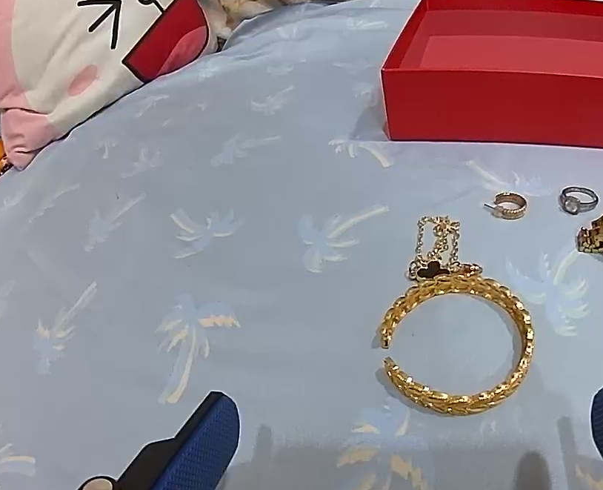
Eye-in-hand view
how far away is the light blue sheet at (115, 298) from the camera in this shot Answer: 22 centimetres
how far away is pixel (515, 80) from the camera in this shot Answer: 23 centimetres
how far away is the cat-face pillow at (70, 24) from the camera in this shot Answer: 44 centimetres
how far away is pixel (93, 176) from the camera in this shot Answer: 35 centimetres
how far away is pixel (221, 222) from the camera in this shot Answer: 25 centimetres
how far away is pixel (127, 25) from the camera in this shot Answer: 50 centimetres
